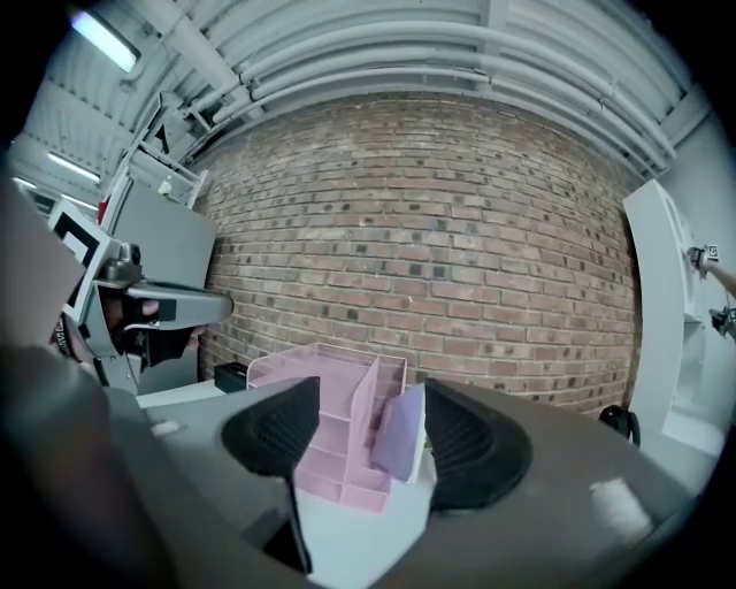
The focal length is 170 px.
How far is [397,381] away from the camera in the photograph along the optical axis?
20.98 inches

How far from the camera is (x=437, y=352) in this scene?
0.522 m

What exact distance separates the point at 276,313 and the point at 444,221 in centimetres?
73.0

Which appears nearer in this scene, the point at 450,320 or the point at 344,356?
the point at 450,320

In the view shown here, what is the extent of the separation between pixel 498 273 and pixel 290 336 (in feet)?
2.588

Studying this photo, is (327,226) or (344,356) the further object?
(327,226)

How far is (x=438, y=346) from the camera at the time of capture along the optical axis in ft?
1.716

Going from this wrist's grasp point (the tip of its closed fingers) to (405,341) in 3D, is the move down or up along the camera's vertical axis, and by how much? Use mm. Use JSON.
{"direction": "down", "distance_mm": 98}

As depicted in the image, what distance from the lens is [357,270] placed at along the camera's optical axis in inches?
23.81

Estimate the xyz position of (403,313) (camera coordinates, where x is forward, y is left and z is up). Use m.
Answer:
(0.559, -0.117, -0.062)

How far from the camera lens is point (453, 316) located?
52.5 cm

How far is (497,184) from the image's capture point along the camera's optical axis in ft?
1.739

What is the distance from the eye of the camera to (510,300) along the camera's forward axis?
489mm

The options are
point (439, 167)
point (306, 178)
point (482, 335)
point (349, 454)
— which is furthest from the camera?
point (306, 178)

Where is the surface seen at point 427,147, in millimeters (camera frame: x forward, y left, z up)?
(605, -263, 644)

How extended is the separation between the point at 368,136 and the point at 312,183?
0.368 m

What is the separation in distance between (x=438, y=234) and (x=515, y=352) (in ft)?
1.603

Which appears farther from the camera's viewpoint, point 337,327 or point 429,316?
point 337,327

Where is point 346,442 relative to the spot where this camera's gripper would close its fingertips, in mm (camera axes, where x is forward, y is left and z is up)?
(139, 28, -202)

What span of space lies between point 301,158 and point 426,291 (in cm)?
89.7

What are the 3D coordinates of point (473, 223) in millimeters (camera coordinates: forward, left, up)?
(540, -379, 254)

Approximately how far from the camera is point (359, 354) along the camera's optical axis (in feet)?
1.865

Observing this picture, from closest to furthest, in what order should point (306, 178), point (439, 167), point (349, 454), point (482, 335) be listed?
1. point (349, 454)
2. point (482, 335)
3. point (439, 167)
4. point (306, 178)

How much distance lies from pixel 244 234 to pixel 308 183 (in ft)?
1.353

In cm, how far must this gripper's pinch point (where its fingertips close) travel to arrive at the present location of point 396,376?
49.2

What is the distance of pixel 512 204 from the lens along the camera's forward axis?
512 millimetres

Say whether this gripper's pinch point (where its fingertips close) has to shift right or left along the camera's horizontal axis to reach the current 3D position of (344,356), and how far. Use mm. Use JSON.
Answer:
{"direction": "left", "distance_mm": 72}
